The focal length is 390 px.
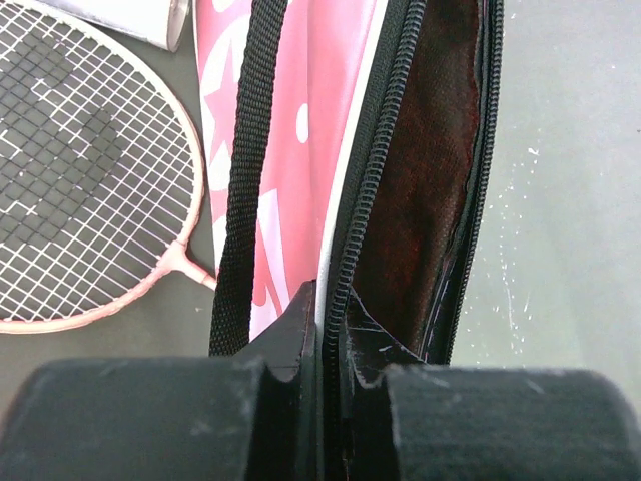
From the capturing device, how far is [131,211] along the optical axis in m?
0.263

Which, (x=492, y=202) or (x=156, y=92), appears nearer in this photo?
(x=156, y=92)

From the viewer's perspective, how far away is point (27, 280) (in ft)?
0.789

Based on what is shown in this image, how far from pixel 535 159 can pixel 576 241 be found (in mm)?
95

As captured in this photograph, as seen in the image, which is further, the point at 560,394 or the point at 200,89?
the point at 200,89

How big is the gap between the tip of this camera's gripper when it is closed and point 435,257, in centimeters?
4.2

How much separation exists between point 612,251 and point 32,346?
1.721 feet

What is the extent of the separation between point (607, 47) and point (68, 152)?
0.553 meters

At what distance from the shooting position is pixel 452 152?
0.133 metres

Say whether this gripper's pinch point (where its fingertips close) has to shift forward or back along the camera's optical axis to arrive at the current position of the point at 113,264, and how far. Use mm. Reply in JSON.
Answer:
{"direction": "forward", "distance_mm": 107}

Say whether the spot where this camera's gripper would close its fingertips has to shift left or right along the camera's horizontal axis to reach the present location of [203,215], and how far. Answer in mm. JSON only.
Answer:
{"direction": "left", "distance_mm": 88}

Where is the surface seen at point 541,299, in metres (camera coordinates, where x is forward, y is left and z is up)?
(0.379, -0.210, -0.056)

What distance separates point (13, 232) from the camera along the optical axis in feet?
0.790

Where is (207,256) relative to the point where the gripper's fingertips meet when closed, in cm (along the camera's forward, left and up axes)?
(13.1, 8.5, 0.9)

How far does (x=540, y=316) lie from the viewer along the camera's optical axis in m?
0.376

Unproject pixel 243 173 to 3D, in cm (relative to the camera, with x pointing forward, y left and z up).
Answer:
(12.6, 2.6, 2.2)

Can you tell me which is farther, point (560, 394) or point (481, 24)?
point (481, 24)

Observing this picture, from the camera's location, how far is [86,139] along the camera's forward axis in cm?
25.8

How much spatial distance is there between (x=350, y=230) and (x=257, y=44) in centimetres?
6.8

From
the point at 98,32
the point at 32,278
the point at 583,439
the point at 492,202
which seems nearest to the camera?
the point at 583,439

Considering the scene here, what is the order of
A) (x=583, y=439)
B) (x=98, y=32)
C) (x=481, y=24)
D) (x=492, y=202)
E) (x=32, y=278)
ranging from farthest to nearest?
(x=492, y=202) > (x=98, y=32) > (x=32, y=278) > (x=481, y=24) > (x=583, y=439)

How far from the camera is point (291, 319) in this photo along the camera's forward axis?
104 mm

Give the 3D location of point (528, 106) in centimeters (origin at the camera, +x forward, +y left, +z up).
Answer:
(39.5, -20.7, 13.7)

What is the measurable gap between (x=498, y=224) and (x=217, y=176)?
0.259m

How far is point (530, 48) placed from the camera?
15.89 inches

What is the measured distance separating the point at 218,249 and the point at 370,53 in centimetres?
20.9

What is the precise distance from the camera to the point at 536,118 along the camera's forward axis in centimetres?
39.7
